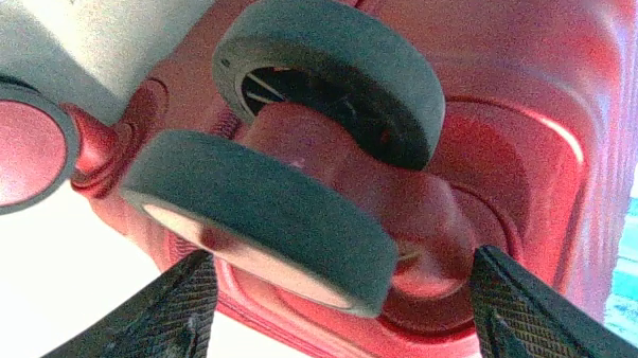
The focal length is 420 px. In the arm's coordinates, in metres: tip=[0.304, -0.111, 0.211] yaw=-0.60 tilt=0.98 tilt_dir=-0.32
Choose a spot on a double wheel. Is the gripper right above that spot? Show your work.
Double wheel: at (319, 160)
Going straight down, the gripper lands at: (59, 157)
Offset right in the image ≈ -0.004 m
Offset up in the image ≈ 0.027 m
Image right, in the arm's axes = (cos(yaw), sin(yaw)) = (cos(-0.60), sin(-0.60)) = (0.825, -0.565)
Image up, in the arm's axes = (-sin(yaw), cos(yaw)) = (0.565, 0.825)
Move = offset right × image right + offset up × image up = -0.004 × (0.825, -0.565) + 0.027 × (0.565, 0.825) = (0.012, 0.025) m
Target = tip + move = (0.304, -0.111) + (0.012, 0.025) = (0.316, -0.086) m
Distance to move = √(0.012² + 0.025²) = 0.028 m
Lined up (within 0.02 m)? 0.028 ≥ 0.02, so no
